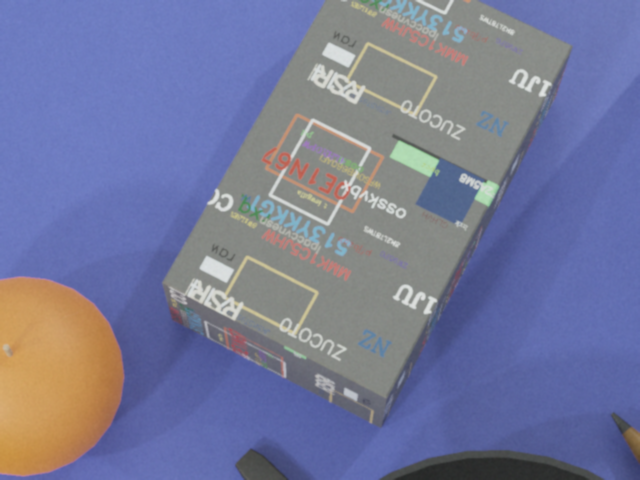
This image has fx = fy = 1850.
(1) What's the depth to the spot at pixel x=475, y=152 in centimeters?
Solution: 76.9 centimeters
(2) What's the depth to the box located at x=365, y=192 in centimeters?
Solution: 76.3 centimeters
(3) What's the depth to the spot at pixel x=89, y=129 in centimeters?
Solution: 83.5 centimeters
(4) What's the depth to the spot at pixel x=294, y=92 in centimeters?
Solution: 77.6 centimeters
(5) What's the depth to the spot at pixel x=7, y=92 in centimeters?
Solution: 84.0 centimeters
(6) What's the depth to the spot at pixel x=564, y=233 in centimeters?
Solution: 82.1 centimeters
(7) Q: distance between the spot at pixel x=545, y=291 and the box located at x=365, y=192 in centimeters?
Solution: 10.3 centimeters
